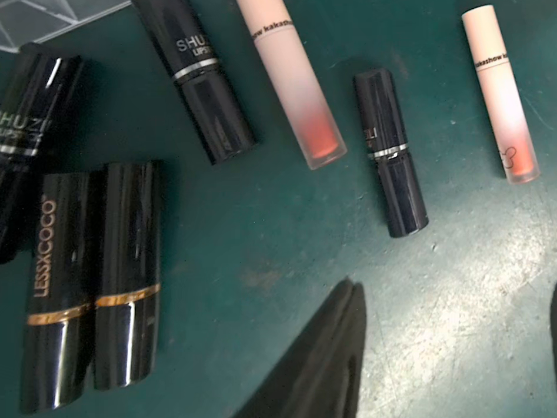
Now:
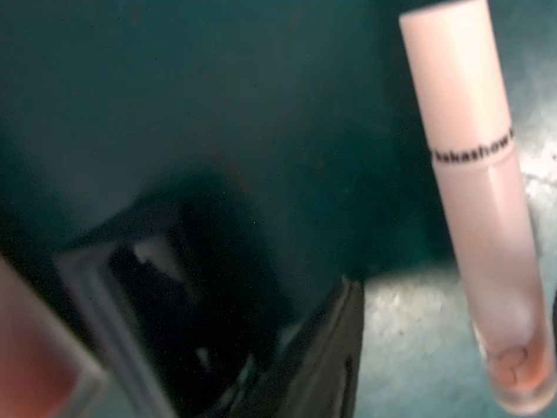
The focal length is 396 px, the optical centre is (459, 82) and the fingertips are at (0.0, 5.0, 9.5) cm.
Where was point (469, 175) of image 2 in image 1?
[488, 69]
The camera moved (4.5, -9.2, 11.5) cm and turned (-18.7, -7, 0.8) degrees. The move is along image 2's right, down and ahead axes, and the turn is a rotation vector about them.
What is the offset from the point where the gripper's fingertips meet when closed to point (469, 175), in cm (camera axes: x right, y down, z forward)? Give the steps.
Same point in image 1: (488, 69)
Lens distortion: small
Corrected for the turn = (488, 69) rotated by (18.7, 7, -0.8) degrees = (540, -69)
Parallax in y = -69 − 175 = -244 px
Pixels from centre = -69 − 82 = -151 px
Depth = (focal length × move down − pixels from centre × move ahead) ÷ parallax = (396 × (-9.2) − (-151) × 11.5) ÷ (-244) = (-3643.2 − (-1736.5)) ÷ (-244) = -1906.7 ÷ (-244) = 7.8 cm
Right of the camera = (x − centre x) × depth ÷ focal length = (469 − 459) × 7.8 ÷ 396 = 0.2 cm
Down from the camera = (y − centre y) × depth ÷ focal length = (175 − 82) × 7.8 ÷ 396 = 1.8 cm
Offset = (right, down, depth) − fingertips = (0.2, 1.8, 7.8) − (0.0, 5.0, 9.5) = (0.2, -3.2, -1.7) cm
Between the fingers? no
